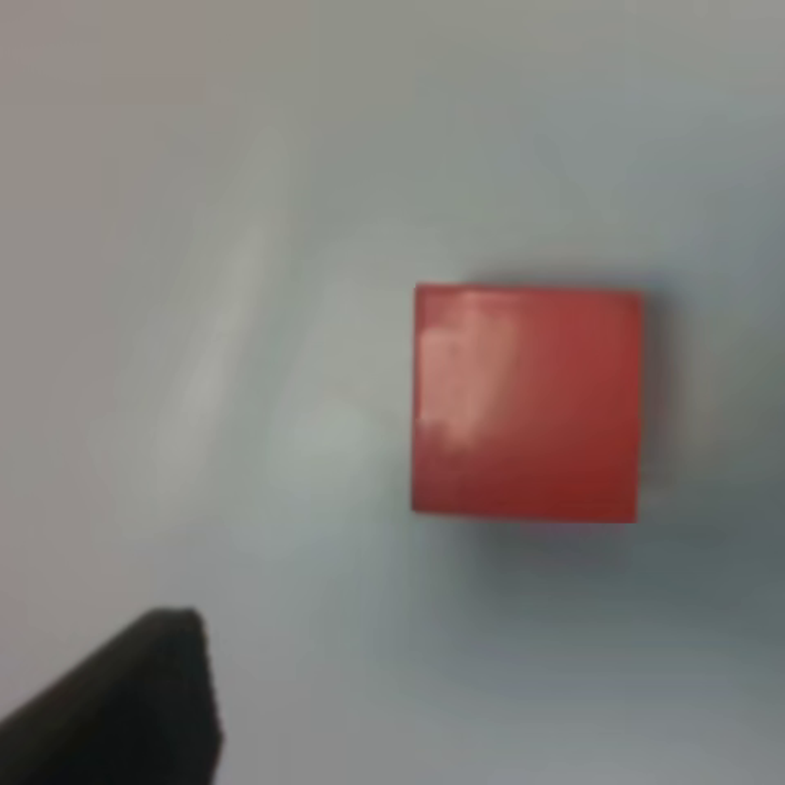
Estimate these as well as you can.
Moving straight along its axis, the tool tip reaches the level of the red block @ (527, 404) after 0.059 m.
